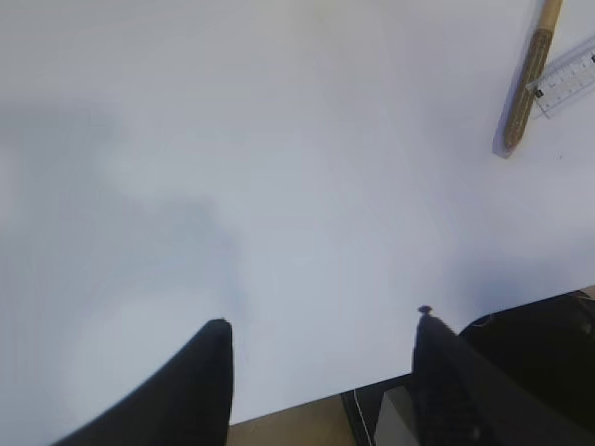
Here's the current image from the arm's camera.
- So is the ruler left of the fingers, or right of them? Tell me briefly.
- Right, that's it.
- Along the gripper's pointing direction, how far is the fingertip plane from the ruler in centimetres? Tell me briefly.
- Approx. 29.5 centimetres.
